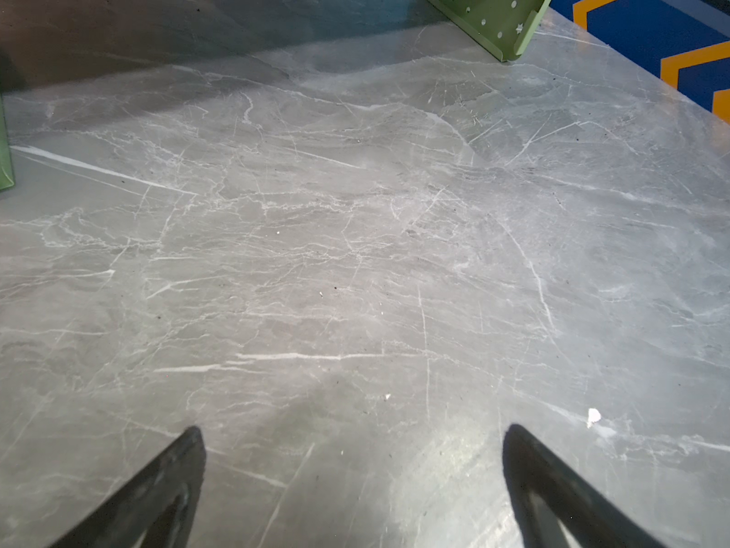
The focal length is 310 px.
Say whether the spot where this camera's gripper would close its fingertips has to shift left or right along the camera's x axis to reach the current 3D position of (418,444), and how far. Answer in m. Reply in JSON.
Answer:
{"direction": "right", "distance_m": 0.032}

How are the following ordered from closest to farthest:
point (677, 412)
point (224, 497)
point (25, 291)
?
point (224, 497)
point (25, 291)
point (677, 412)

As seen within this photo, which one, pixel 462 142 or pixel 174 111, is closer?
pixel 174 111

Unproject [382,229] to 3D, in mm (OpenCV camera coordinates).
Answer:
(12, -32, 229)

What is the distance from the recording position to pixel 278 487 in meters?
0.15

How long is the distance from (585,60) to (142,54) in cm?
53.5

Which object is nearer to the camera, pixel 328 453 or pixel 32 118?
pixel 328 453

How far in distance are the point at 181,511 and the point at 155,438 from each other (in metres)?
0.09

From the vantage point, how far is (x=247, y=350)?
0.567 ft

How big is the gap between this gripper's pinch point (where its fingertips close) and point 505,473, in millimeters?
48

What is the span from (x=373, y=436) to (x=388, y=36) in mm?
401

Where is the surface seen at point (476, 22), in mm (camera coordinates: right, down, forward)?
(143, -304, 395)

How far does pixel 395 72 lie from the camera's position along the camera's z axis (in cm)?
33.0

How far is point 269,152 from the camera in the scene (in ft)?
0.80

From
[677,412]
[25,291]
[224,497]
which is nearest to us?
[224,497]

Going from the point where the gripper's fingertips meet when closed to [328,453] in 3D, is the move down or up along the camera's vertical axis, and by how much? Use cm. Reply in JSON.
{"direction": "down", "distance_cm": 3.6}

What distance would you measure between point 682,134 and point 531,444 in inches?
18.90

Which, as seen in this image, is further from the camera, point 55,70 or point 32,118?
point 55,70

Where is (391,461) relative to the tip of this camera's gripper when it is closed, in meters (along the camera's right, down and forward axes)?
(0.017, 0.041, 0.066)

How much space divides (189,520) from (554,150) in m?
0.38

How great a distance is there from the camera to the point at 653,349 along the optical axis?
223mm

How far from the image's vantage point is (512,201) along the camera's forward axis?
0.27 m

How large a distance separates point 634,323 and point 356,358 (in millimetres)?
208

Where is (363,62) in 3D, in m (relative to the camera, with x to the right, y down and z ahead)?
(-0.002, -0.215, 0.330)

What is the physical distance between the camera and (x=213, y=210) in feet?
0.69

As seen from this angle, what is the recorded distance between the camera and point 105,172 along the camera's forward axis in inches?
8.24

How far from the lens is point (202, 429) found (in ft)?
0.50
